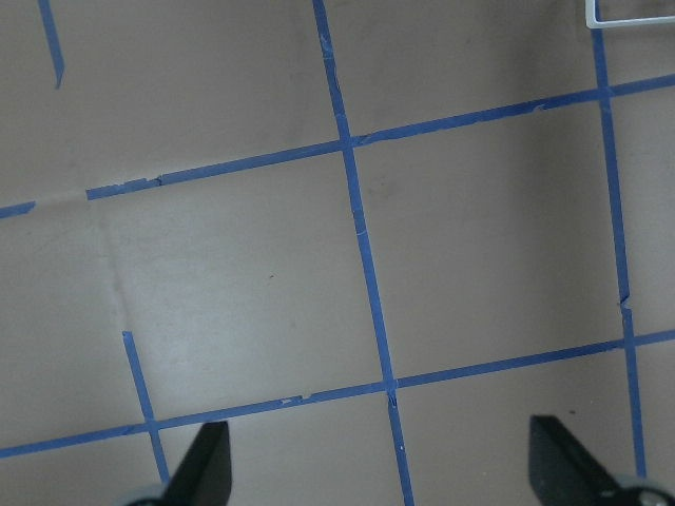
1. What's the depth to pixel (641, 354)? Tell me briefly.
Approximately 48.2 centimeters.
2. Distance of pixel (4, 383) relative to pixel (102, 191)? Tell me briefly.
I'd say 22.6 centimeters.
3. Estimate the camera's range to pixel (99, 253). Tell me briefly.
Maybe 47.1 centimeters.
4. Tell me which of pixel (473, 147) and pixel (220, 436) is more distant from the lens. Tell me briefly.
Probably pixel (473, 147).
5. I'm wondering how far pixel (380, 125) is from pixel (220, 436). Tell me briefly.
Straight line: 36.3 centimeters.
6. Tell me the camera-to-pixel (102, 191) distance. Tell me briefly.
Maybe 46.2 centimeters.
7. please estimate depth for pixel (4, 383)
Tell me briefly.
Depth: 49.3 centimeters.
